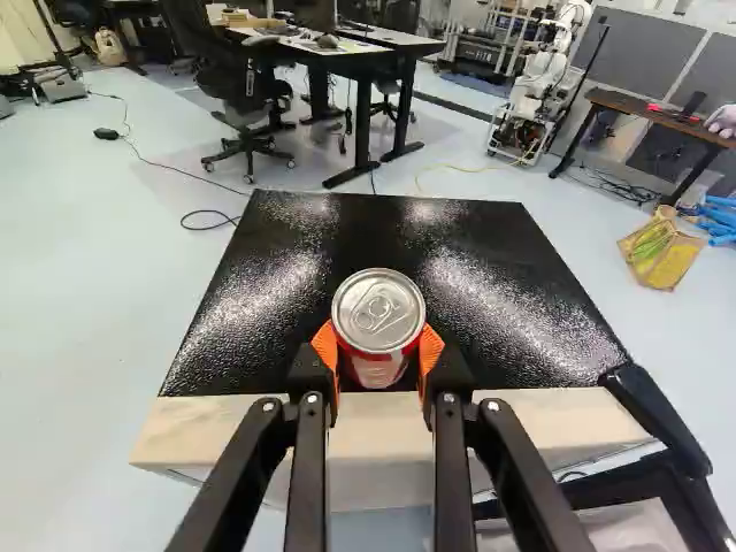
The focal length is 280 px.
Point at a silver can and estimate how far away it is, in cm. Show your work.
Position in the image: (380, 311)
Endpoints: (338, 340), (424, 312)
Span in the image = sqrt((424 - 338)^2 + (340 - 312)^2) = 90 px
Physical span ≈ 5.7 cm
Depth = focal length * physical span / span in the image = 280 * 5.7 / 90 = 17.7 cm
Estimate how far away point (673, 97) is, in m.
2.132
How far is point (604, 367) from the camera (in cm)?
28.6
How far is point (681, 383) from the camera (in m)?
1.204
